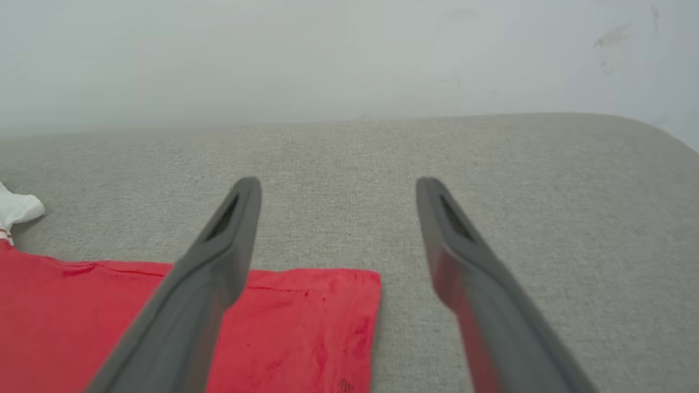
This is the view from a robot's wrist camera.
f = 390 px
Of the pale wall at pixel 334,4 and the hem at pixel 319,353, the one sitting further away is the pale wall.
The photo places the point at 83,312 at a depth of 9.8 in.
Between the point at 113,187 and the point at 551,21, the one closer to the camera is the point at 113,187.
Of the point at 384,209 and the point at 391,45, the one in front from the camera's view is the point at 384,209.
Out of the point at 184,340 and the point at 185,79, closest to the camera is the point at 184,340.
